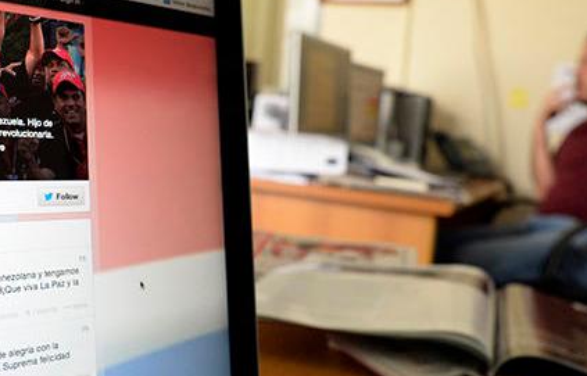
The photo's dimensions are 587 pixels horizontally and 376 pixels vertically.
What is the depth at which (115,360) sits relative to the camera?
0.32m

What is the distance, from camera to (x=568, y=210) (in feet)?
7.46

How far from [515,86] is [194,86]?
2.58 meters

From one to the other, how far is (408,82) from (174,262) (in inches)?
104

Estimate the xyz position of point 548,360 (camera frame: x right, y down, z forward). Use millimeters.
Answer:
(206, 140, 571)

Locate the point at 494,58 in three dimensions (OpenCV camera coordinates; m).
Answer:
(0.80, -0.52, 2.77)

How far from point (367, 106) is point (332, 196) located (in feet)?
2.62

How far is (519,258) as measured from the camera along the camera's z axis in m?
1.88

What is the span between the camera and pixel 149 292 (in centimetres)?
34

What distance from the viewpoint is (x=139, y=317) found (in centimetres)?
33

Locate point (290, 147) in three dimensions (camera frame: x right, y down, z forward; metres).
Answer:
(-0.01, -0.11, 1.83)

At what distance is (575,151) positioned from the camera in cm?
235

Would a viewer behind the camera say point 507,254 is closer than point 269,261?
No

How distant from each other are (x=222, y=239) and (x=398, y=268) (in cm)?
46

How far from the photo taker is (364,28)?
2881 millimetres

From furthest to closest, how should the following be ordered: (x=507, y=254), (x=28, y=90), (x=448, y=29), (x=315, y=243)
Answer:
(x=448, y=29) → (x=507, y=254) → (x=315, y=243) → (x=28, y=90)

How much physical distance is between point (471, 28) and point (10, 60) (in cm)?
268

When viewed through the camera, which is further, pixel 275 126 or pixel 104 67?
pixel 275 126

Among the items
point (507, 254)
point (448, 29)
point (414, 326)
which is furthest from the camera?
point (448, 29)

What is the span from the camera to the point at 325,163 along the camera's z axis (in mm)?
1838

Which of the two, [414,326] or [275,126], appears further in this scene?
[275,126]

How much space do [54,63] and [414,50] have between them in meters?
2.68

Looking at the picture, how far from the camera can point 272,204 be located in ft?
5.87
